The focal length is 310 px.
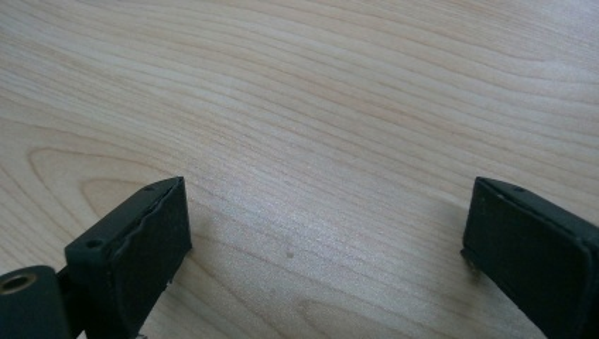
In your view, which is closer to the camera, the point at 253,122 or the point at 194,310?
the point at 194,310

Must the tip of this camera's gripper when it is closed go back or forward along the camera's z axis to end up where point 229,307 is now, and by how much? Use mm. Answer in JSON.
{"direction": "back", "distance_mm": 23}

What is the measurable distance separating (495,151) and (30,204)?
0.535ft

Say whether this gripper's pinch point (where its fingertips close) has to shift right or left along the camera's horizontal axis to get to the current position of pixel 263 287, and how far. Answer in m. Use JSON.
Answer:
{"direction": "left", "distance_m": 0.019}

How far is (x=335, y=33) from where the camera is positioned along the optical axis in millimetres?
136

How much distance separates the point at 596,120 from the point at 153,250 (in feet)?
0.505

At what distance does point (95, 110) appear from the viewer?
12.1 cm

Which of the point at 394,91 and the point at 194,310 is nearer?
the point at 194,310

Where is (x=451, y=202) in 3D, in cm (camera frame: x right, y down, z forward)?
(5.0, 1.1, 10.0)

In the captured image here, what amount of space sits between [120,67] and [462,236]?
14.8 cm

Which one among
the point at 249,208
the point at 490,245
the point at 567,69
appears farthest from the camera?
the point at 567,69

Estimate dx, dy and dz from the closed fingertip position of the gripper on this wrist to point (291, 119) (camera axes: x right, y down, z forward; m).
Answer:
(-0.011, -0.028, 0.004)

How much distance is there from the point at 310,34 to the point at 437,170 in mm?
80

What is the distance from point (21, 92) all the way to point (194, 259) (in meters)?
0.107

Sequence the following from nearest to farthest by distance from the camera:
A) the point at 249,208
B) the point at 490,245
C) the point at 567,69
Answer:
the point at 490,245
the point at 249,208
the point at 567,69

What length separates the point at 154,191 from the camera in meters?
0.078

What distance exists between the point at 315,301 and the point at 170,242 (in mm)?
44

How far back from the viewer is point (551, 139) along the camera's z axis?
11.0 cm

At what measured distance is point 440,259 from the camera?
9.3 cm

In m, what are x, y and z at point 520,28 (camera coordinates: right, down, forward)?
(0.098, -0.063, 0.134)

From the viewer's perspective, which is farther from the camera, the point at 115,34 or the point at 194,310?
the point at 115,34

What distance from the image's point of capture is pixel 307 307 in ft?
0.290

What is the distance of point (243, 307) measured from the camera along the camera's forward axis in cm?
8.9

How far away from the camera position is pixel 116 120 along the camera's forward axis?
11.9 centimetres

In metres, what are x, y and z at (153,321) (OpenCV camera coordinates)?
(-0.042, 0.044, 0.088)

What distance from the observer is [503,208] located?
0.235 ft

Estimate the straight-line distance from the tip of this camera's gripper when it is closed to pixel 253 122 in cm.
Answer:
3.7
